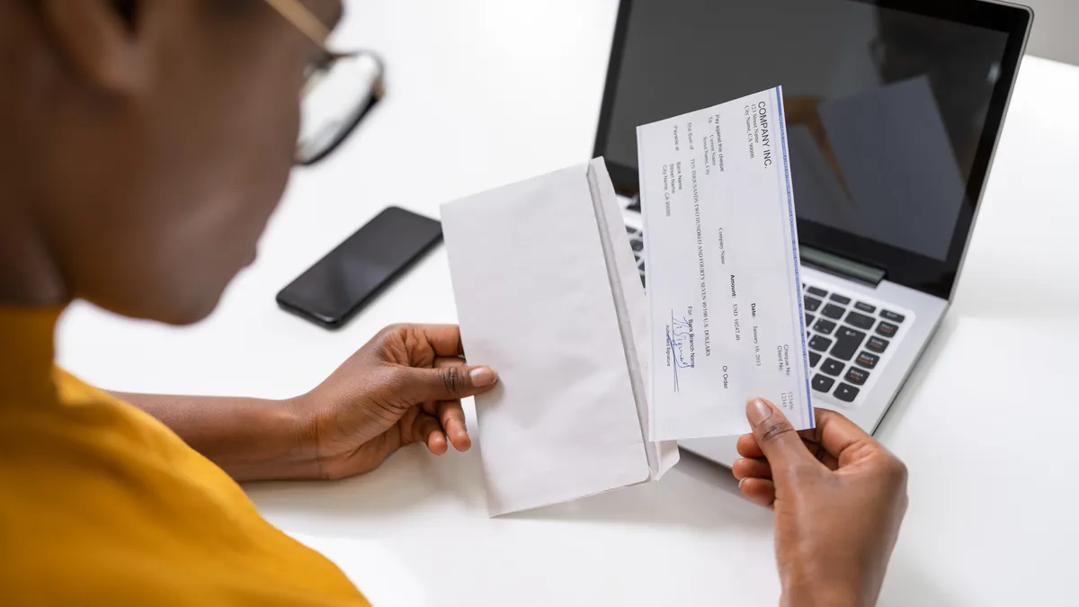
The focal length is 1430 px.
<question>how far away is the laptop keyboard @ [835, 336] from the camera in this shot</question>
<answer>The laptop keyboard @ [835, 336] has a depth from the camera of 98.3 cm.</answer>
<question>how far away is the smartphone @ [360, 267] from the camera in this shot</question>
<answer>The smartphone @ [360, 267] has a depth from the camera of 111.1 cm.</answer>
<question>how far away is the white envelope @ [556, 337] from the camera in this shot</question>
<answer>The white envelope @ [556, 337] has a depth from the camera of 91.9 cm.</answer>
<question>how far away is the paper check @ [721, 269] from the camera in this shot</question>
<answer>The paper check @ [721, 269] has a depth from the camera of 85.1 cm.</answer>
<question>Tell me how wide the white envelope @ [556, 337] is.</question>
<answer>Side to side, the width of the white envelope @ [556, 337] is about 11.7 cm.</answer>
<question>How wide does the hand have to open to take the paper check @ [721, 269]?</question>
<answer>To grasp the paper check @ [721, 269], the gripper must open about 8.7 cm.</answer>
